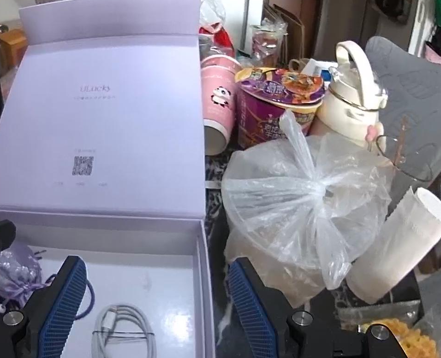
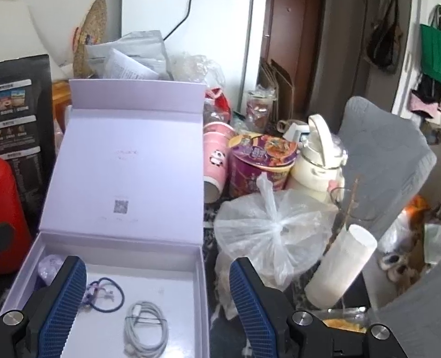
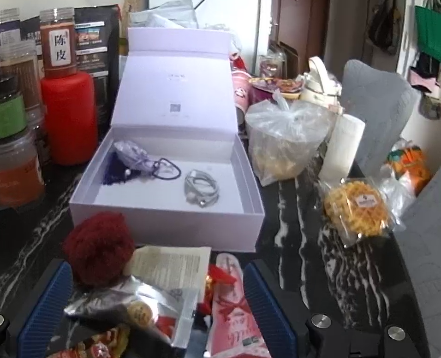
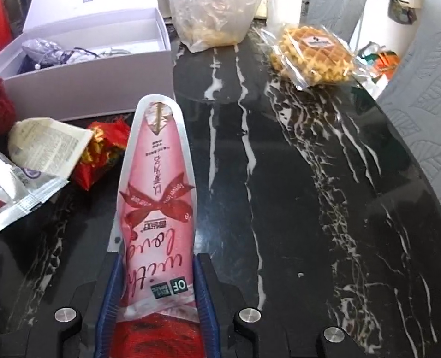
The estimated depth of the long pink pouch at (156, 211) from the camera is 13 cm.
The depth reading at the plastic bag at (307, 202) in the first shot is 22 cm.
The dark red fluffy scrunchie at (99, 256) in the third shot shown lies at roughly 21 cm from the camera.
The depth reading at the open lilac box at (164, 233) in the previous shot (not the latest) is 32 cm.
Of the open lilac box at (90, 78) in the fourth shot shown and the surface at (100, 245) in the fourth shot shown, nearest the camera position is the surface at (100, 245) in the fourth shot shown.
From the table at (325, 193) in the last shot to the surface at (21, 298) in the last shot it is 21 cm.
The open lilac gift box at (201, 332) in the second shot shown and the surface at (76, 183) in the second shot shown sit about 26 cm from each other.
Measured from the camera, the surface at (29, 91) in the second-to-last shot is 32 cm away.
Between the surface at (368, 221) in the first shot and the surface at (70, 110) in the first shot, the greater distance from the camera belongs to the surface at (70, 110) in the first shot.
